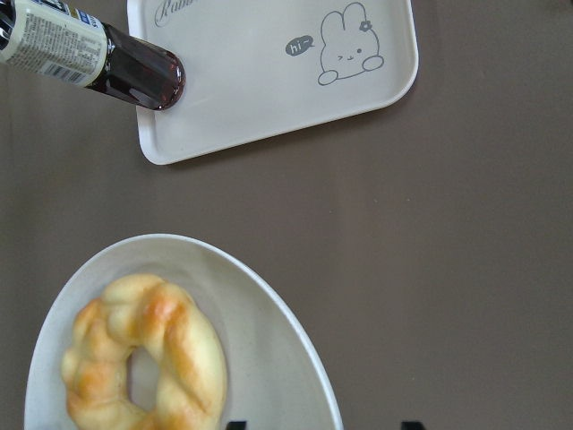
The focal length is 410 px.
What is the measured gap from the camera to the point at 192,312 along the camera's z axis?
0.206 metres

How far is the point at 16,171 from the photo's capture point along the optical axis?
24.04 inches

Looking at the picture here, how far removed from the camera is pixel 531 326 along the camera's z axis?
0.965 feet

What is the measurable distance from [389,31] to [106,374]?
321mm

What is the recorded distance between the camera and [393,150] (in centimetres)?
34.1

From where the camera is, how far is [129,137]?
494 mm

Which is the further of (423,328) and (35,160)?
(35,160)

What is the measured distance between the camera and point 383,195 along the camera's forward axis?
345 millimetres

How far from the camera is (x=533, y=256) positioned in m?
0.294

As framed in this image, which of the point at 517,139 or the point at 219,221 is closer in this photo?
the point at 517,139

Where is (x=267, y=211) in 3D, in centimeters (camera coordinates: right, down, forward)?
(-2.0, -0.2, 40.0)

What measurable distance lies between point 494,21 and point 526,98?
0.063 m

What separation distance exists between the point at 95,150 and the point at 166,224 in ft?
0.498

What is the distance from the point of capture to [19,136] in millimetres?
607

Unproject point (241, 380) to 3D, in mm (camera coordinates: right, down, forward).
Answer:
(-22, 80, 199)

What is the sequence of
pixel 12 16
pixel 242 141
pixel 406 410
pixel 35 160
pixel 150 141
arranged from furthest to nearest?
pixel 35 160 > pixel 150 141 > pixel 242 141 > pixel 406 410 > pixel 12 16

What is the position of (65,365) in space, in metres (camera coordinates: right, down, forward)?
(-0.124, 0.085, 0.231)

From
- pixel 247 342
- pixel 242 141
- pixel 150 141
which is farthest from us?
pixel 150 141

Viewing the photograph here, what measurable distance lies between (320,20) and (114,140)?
0.949 feet

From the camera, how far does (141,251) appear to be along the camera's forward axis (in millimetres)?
217

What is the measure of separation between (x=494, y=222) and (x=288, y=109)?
0.658 ft

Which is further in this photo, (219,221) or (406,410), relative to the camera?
(219,221)

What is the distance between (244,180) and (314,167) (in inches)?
3.05
